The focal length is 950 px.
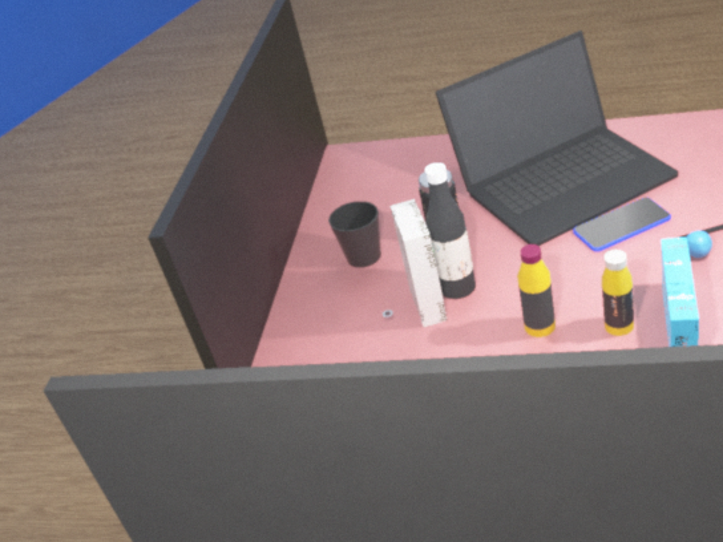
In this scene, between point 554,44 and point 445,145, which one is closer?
point 554,44

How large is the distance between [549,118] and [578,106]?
66 millimetres

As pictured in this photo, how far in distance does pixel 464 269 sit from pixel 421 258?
11.1cm

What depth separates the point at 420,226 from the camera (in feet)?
4.588

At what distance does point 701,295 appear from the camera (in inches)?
55.40

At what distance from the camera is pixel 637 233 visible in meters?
1.545

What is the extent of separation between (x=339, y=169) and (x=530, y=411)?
1.070 m

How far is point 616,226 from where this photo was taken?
61.62 inches

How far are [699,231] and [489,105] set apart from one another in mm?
454

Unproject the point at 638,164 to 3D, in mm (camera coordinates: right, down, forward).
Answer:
(499, -193, 1684)

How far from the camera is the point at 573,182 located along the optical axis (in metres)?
1.679

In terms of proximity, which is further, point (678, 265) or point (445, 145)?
point (445, 145)

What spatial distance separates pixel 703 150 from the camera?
5.561ft

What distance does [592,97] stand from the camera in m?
1.773

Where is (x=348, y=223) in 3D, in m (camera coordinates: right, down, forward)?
(-0.021, -0.082, 1.653)

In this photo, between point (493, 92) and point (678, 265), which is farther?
point (493, 92)

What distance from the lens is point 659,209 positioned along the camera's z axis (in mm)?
1576
